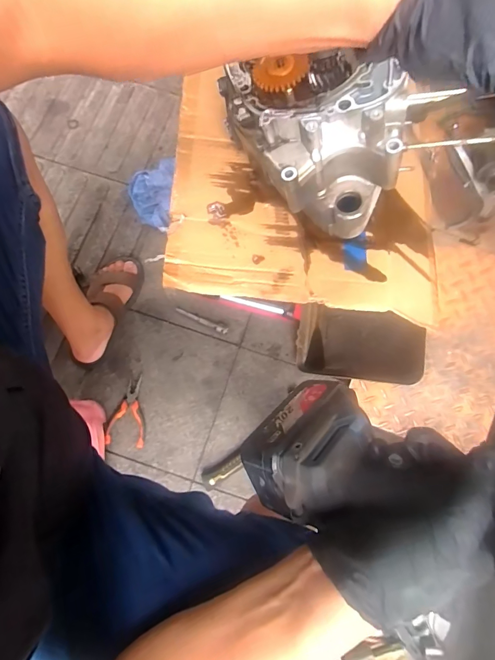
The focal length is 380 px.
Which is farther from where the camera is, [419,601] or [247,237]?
[247,237]

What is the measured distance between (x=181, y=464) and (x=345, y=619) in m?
0.625

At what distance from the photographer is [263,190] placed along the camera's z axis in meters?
0.565

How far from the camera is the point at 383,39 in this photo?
22.2cm

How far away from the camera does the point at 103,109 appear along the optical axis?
0.980m

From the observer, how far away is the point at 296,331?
0.866 metres

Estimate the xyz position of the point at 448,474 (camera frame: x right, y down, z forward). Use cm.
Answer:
(12.0, 8.6, 22.7)

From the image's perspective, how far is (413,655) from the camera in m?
0.699

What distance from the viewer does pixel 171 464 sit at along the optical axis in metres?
0.789

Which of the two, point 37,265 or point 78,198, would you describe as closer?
point 37,265

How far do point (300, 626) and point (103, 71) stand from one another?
1.233 feet

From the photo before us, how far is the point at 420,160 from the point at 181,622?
0.791 metres

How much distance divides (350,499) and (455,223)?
71.9 centimetres

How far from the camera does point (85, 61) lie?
25.8 centimetres

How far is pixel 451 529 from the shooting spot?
0.643 ft

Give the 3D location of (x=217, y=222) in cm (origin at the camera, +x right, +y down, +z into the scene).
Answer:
(-4.4, -15.4, 54.5)

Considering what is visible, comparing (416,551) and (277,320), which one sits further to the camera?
(277,320)

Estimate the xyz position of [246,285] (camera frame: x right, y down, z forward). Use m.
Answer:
(-0.001, -0.061, 0.522)

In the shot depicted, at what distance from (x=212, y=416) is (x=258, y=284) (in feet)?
1.303

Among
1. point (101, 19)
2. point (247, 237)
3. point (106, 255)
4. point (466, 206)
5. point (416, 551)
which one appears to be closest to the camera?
point (416, 551)

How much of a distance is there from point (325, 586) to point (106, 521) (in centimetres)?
23.3

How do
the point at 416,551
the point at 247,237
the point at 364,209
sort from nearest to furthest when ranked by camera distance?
the point at 416,551, the point at 364,209, the point at 247,237

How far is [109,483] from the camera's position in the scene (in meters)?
0.386
